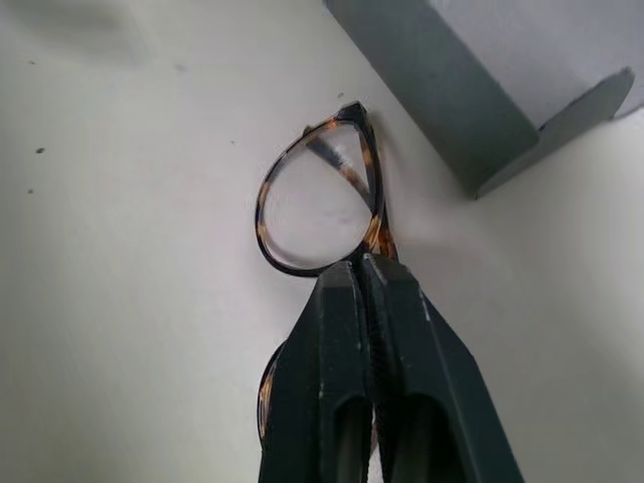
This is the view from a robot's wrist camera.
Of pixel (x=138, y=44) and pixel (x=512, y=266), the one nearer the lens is pixel (x=512, y=266).
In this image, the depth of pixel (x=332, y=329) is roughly 6.6 centimetres.
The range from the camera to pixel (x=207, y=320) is 12.6 centimetres.
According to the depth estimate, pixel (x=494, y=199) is 13.0 centimetres from the camera.
